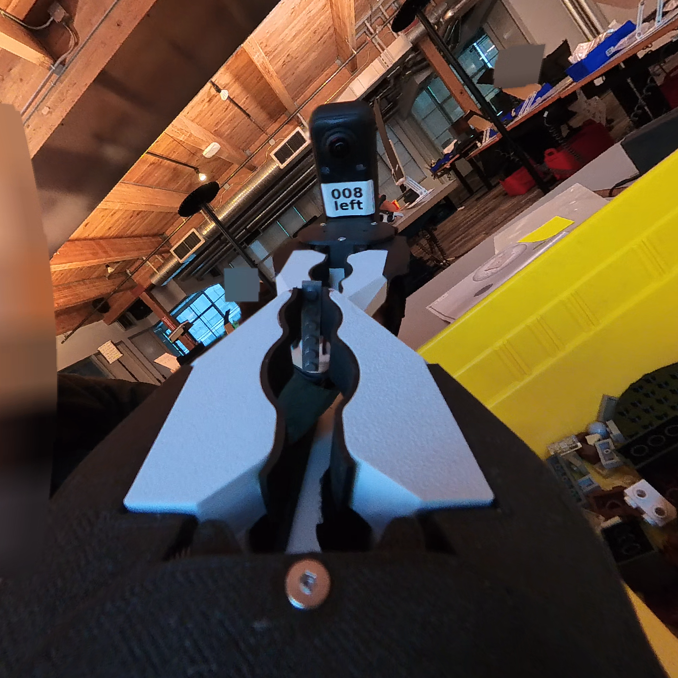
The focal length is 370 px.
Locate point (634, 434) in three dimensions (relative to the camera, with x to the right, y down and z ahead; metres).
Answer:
(0.149, 0.048, 0.202)

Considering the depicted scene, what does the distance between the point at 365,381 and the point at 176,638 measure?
0.191ft

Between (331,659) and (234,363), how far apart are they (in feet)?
0.21

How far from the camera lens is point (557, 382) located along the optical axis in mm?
229

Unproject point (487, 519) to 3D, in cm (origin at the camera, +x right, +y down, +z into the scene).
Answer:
(2.4, 3.0, 6.5)

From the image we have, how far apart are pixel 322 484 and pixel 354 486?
35.1 centimetres

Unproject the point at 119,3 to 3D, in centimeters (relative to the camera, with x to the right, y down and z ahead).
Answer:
(-152.8, -232.1, 239.0)

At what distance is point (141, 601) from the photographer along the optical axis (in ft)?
0.16

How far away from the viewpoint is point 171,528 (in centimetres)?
6.0

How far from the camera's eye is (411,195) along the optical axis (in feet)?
7.89

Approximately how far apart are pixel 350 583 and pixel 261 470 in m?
0.03

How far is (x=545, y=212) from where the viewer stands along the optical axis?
0.65m

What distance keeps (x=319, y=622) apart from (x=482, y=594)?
0.02 meters

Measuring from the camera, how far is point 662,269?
221mm

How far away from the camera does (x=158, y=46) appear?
259.5cm

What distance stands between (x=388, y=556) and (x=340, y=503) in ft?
1.02

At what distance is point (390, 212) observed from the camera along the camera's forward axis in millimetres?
2096

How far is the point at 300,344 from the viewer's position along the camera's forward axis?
152 mm
